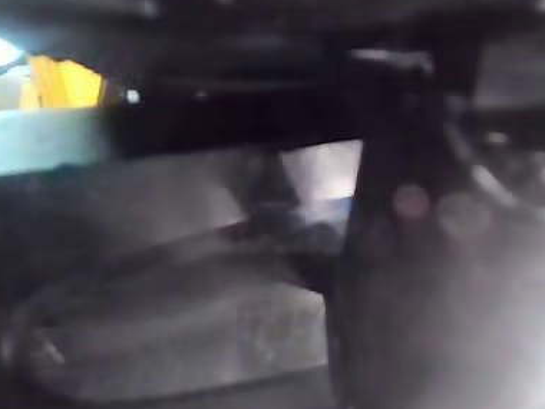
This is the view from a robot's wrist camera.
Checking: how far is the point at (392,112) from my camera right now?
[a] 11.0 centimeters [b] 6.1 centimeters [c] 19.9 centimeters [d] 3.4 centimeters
b
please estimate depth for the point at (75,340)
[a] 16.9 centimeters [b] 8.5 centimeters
b
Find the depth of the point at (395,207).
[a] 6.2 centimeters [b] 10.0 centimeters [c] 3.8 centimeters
a
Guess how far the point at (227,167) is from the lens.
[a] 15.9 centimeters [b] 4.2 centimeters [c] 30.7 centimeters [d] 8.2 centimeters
d
